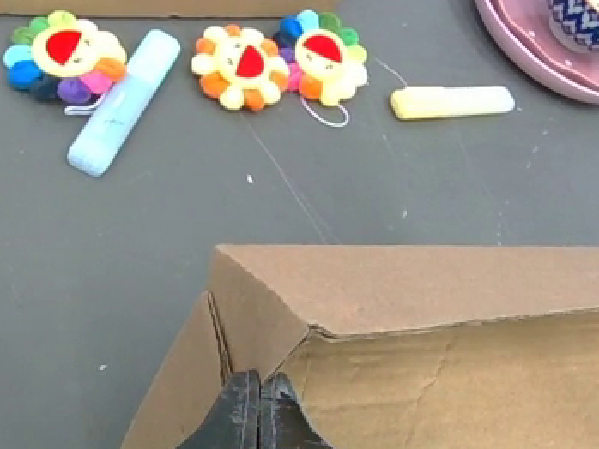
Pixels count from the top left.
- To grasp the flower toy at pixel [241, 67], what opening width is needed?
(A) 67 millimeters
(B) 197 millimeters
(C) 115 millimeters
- A
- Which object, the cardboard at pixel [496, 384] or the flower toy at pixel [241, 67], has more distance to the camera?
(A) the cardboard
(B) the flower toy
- B
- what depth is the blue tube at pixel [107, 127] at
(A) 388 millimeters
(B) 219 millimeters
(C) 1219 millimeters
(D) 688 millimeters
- A
